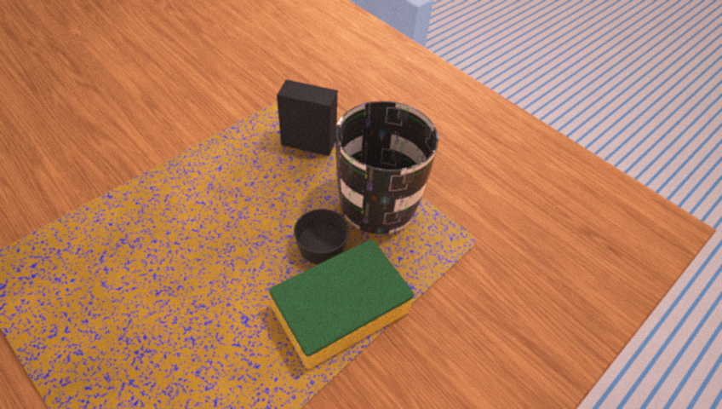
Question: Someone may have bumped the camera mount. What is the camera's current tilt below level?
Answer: ~50 degrees

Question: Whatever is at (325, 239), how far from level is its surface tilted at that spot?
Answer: ~0 degrees

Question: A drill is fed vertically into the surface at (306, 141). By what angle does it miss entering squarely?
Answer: ~90 degrees

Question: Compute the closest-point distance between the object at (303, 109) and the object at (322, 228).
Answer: ~10 cm

